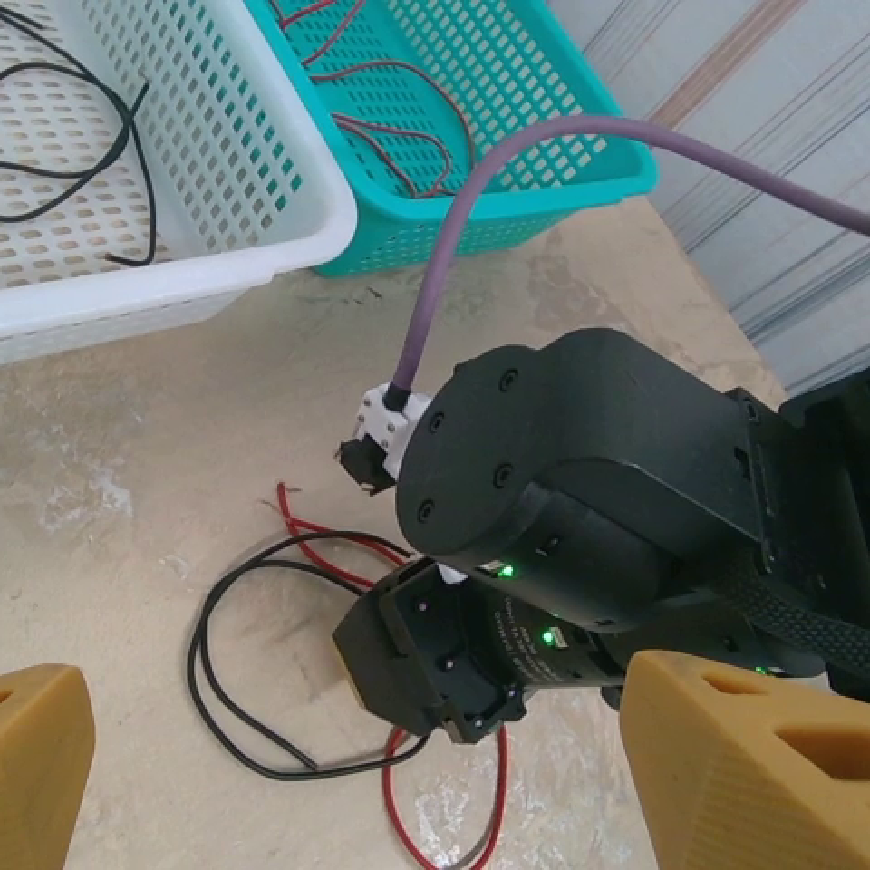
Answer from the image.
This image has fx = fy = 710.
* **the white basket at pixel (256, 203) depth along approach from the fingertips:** 31 cm
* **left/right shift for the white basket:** left 5 cm
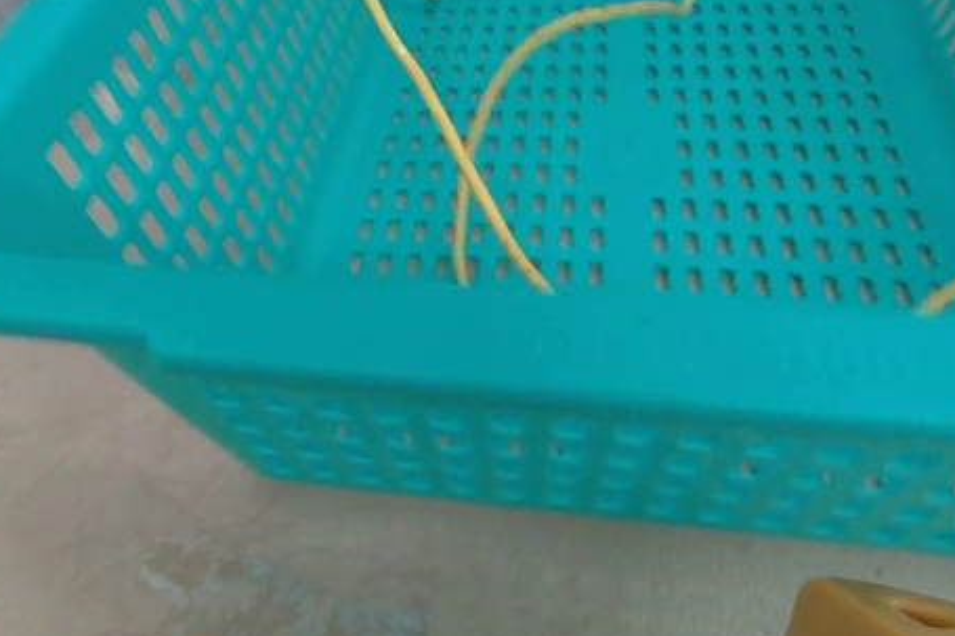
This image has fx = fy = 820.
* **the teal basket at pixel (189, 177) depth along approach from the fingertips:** 13 cm
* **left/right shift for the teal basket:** left 5 cm
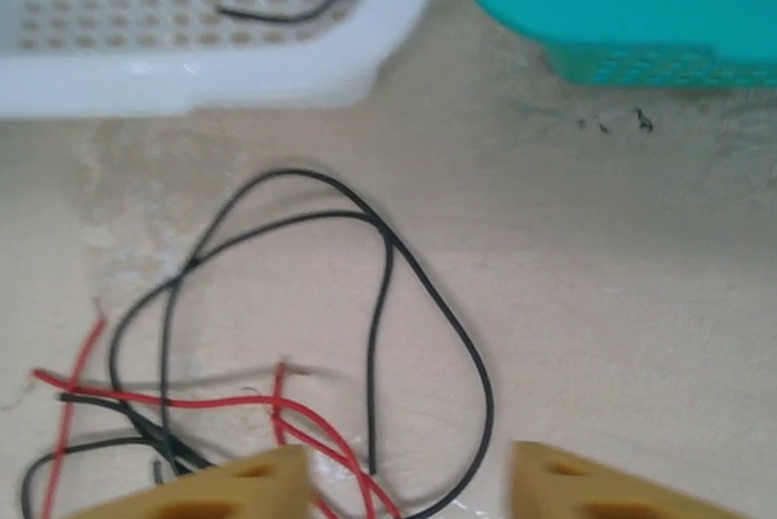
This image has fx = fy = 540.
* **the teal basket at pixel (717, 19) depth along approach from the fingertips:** 6 cm
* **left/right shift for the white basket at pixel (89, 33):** left 16 cm
